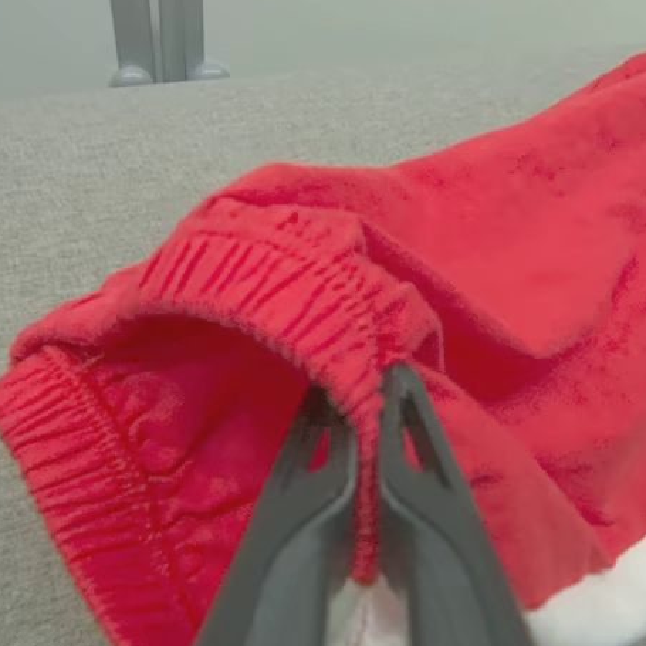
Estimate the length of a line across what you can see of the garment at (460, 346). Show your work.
Real size ~ 12.5 cm
Opposite edges: (364, 168), (622, 645)
Size in the image = sqrt((622 - 364)**2 + (645 - 168)**2) = 542 px
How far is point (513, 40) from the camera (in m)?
0.75
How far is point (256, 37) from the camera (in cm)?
64.0
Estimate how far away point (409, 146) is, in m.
0.31
